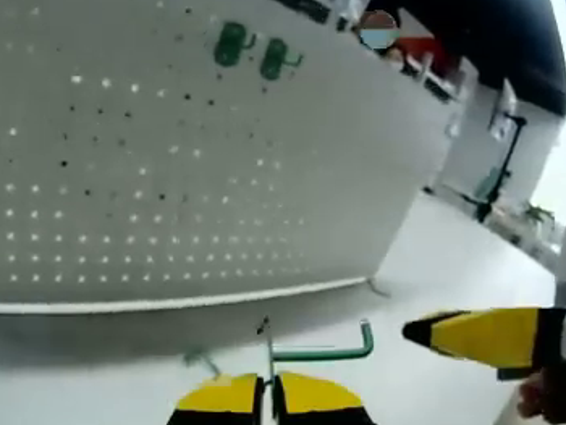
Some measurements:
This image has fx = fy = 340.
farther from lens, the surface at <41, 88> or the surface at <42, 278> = the surface at <42, 278>
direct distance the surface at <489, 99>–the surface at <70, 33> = 576 cm
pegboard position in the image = <144, 165>
